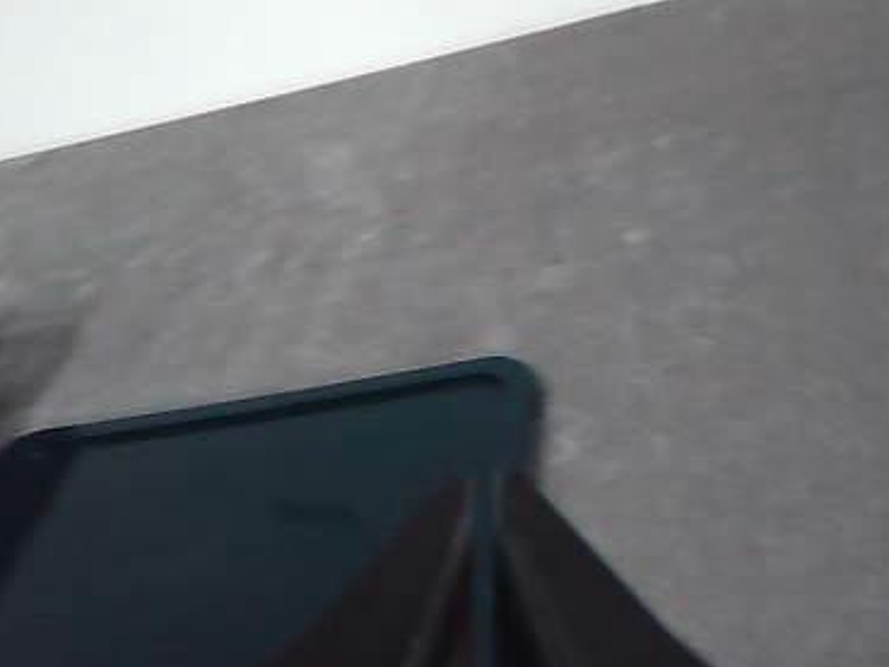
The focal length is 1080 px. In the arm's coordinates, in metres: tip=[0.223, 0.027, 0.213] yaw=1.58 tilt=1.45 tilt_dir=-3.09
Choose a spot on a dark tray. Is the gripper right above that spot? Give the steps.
Dark tray: pixel (205, 550)
Where the gripper would land: below the picture
Error right in the picture ≈ -0.173 m
Error up in the picture ≈ 0.221 m
Picture right, in the arm's axes = (cos(yaw), sin(yaw)) = (cos(1.58), sin(1.58)) = (-0.009, 1.000)
Picture up, in the arm's axes = (-sin(yaw), cos(yaw)) = (-1.000, -0.009)
Move = error right × picture right + error up × picture up = -0.173 × (-0.009, 1.000) + 0.221 × (-1.000, -0.009) = (-0.219, -0.175) m
Goal = tip + move = (0.223, 0.027) + (-0.219, -0.175) = (0.004, -0.148) m
Distance to move = √((-0.219)² + (-0.175)²) = 0.280 m
Lined up (within 0.02 m)? 0.280 ≥ 0.02, so no
